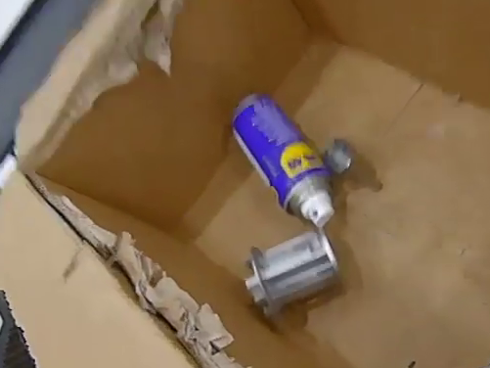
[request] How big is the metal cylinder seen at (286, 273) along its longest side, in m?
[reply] 0.070 m.
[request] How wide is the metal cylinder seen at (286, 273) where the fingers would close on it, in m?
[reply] 0.043 m.
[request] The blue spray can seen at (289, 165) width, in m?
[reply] 0.044 m.
